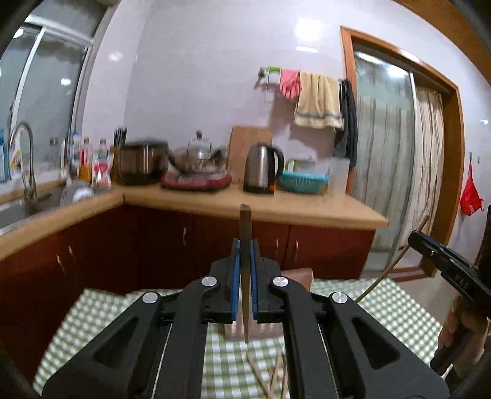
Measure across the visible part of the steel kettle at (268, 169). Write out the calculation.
Real size: about 18.2 cm
Endpoints: (244, 166), (283, 171)
Apparent size = sqrt((283 - 244)^2 + (171 - 166)^2) = 39 px
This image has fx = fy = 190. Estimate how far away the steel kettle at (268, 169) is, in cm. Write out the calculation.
Distance = focal length * real size / apparent size = 190 * 18.2 / 39 = 88.7 cm
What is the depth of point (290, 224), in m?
0.657
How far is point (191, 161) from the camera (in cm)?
84.0
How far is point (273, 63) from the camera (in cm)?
102.4
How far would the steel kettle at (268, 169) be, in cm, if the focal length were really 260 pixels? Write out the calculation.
Distance = focal length * real size / apparent size = 260 * 18.2 / 39 = 121.3 cm
